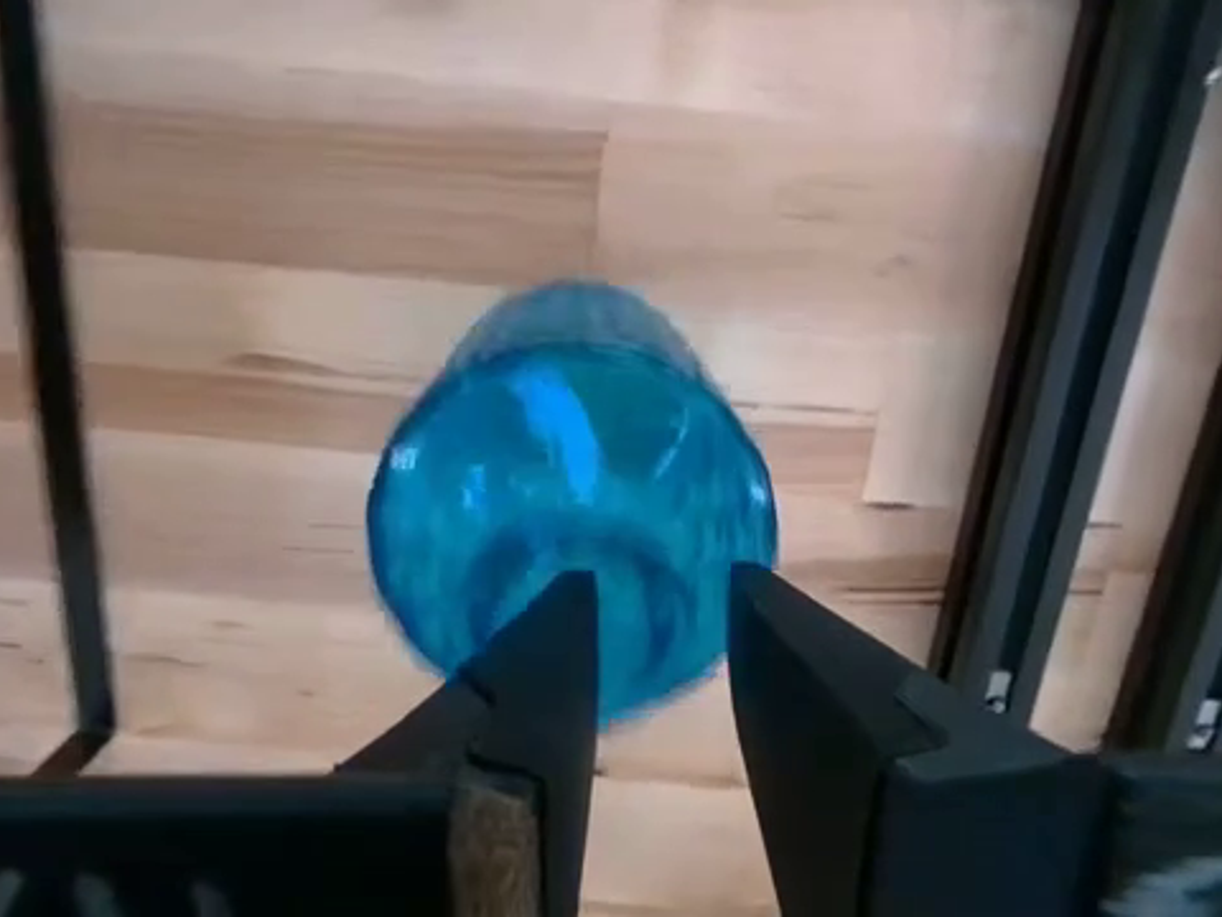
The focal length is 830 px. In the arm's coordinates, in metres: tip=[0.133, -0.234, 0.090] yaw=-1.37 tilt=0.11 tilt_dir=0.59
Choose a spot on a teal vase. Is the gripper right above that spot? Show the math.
Teal vase: at (568, 497)
Where the gripper would land: (664, 601)
Error right in the picture: about -0.013 m
Error up in the picture: about 0.014 m
Picture right, in the arm's axes = (cos(yaw), sin(yaw)) = (cos(-1.37), sin(-1.37)) = (0.199, -0.980)
Picture up, in the arm's axes = (-sin(yaw), cos(yaw)) = (0.980, 0.199)
Move = error right * picture right + error up * picture up = -0.013 * (0.199, -0.980) + 0.014 * (0.980, 0.199) = (0.011, 0.016) m
Goal = tip + move = (0.133, -0.234) + (0.011, 0.016) = (0.144, -0.218) m
Distance to move = sqrt(0.011^2 + 0.016^2) = 0.019 m
Lined up (within 0.02 m)? 0.019 < 0.02, so yes
